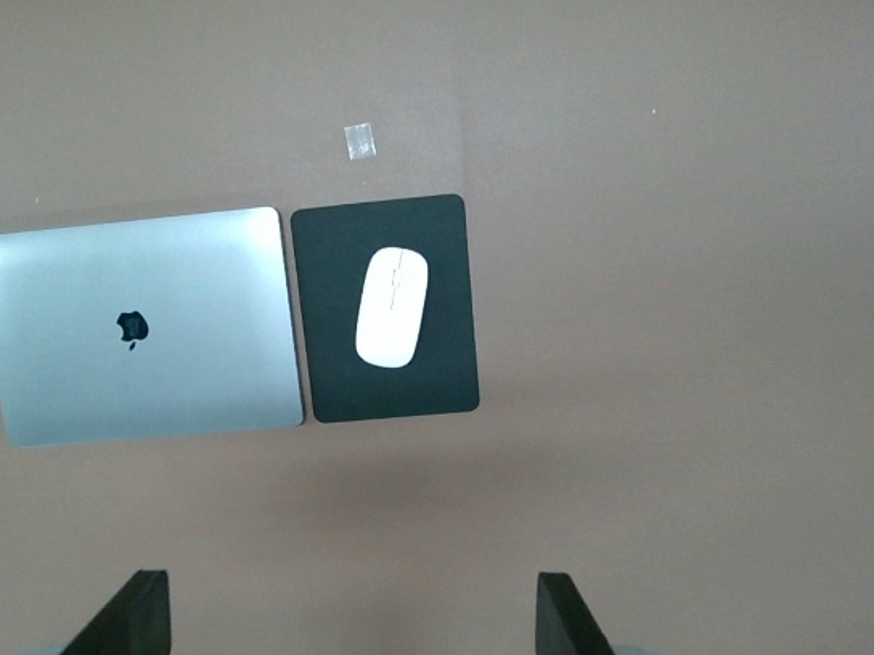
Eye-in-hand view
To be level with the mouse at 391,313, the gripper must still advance 16.9 in.
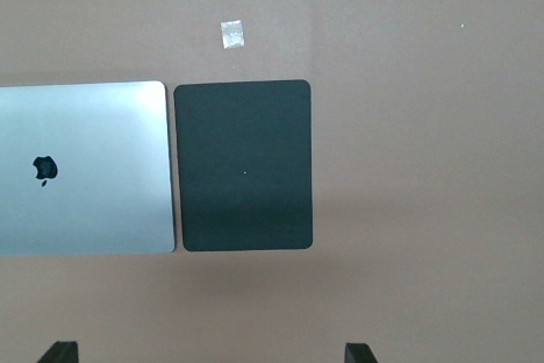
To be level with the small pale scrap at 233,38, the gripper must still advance 14.9 in.
